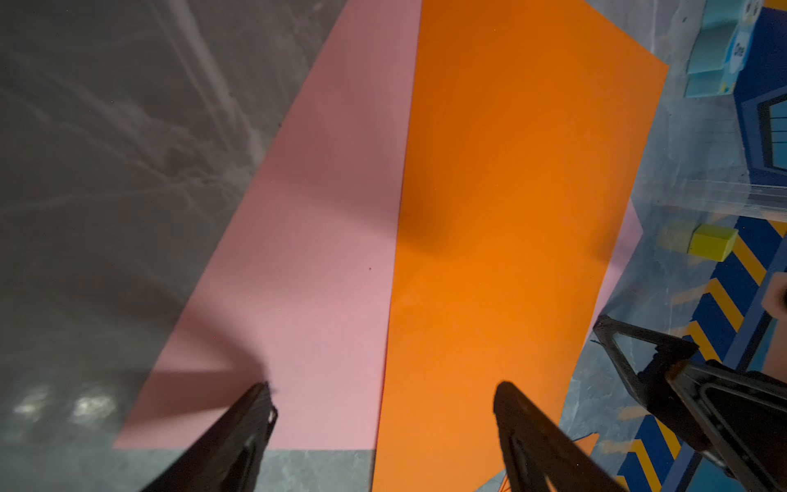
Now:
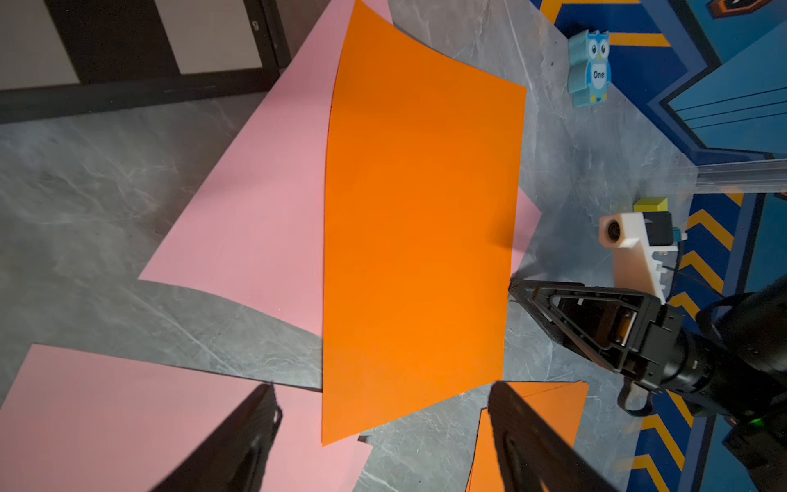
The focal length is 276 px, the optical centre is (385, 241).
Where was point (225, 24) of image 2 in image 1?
out of view
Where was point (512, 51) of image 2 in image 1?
out of view
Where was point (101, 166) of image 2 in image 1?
out of view
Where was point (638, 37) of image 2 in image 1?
out of view
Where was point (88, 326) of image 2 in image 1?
out of view
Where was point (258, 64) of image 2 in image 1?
out of view
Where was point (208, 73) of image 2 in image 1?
out of view
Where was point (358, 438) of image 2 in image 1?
out of view
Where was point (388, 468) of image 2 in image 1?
out of view
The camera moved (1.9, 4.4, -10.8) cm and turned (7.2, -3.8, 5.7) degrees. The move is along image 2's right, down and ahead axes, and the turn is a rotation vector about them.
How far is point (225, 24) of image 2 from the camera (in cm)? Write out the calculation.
Same point in image 1: out of view, so can't triangulate
Depth by eye ≈ 13.1 cm
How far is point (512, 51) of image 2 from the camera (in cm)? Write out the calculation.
Same point in image 1: out of view, so can't triangulate
Depth by eye ≈ 26.8 cm
